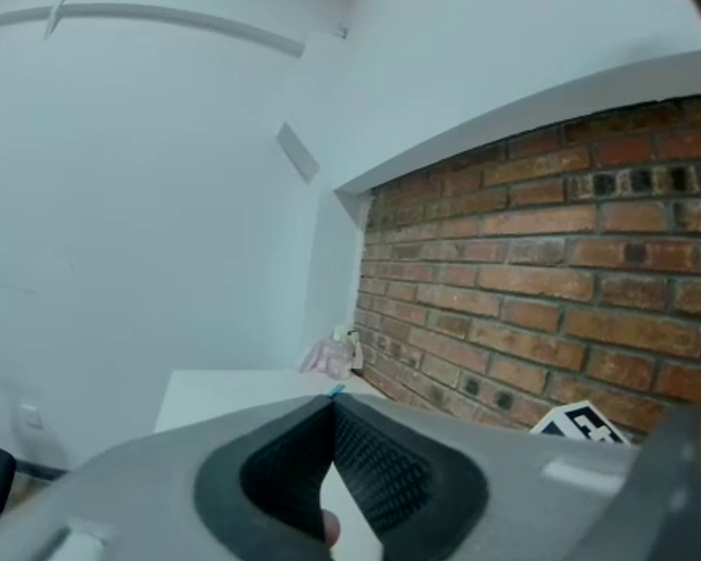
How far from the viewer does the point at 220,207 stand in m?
0.772

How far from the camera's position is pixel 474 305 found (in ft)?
1.637

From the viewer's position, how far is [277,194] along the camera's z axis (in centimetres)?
87.7

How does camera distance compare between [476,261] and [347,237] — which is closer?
[476,261]

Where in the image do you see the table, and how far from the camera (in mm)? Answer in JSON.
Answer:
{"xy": [224, 388], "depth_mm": 570}

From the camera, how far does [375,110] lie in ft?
2.091

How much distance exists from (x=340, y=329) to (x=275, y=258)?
1.230 feet

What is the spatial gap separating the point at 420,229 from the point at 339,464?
65.2 cm

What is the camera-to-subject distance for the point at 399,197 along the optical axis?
2.495 ft

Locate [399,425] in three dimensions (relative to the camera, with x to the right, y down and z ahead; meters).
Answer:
(0.018, 0.052, 0.078)

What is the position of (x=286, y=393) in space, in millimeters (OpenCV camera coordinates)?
(-174, 317, 618)

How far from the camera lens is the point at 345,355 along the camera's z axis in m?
0.763

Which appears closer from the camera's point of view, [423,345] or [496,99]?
[496,99]

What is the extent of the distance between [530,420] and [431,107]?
2.168 ft

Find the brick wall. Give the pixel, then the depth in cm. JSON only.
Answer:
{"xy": [539, 277], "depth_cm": 38.6}

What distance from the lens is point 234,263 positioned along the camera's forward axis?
810 mm

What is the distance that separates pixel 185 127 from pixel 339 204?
0.651 metres

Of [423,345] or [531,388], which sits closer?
[531,388]

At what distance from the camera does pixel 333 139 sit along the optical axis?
831 mm
